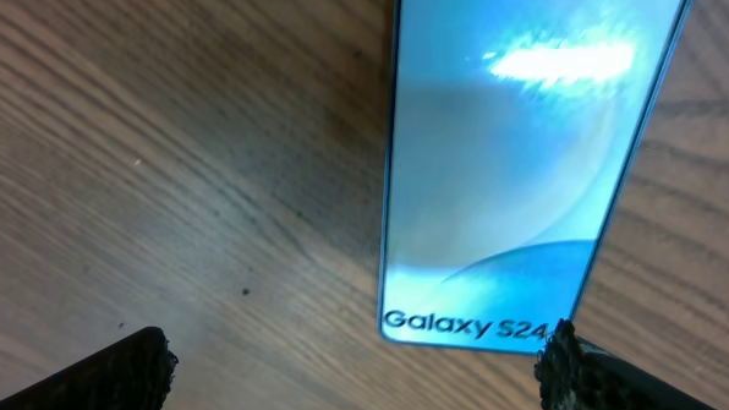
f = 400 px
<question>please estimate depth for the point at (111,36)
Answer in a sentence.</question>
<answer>In this image, the depth of the point at (111,36) is roughly 12.8cm.</answer>
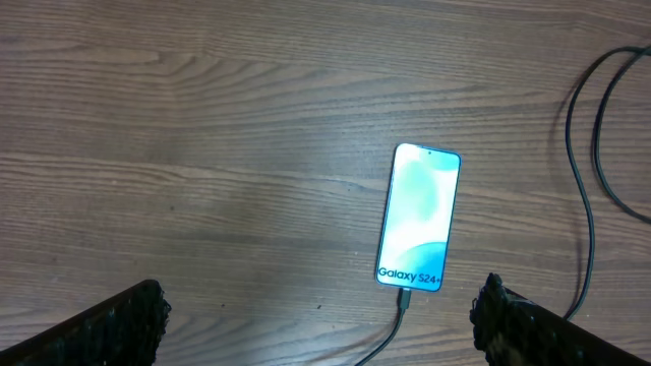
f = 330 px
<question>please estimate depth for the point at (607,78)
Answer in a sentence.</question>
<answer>In this image, the depth of the point at (607,78) is roughly 39.8cm.</answer>
